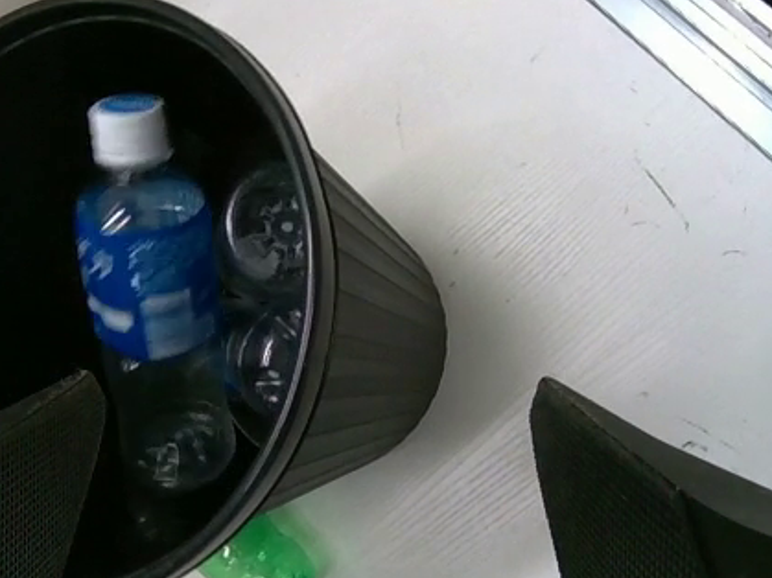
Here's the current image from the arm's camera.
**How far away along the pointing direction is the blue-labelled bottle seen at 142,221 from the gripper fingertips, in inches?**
5.9 in

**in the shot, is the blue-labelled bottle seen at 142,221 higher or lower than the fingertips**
higher

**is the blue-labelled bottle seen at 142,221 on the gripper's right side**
nope

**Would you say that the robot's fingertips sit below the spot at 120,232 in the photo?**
yep

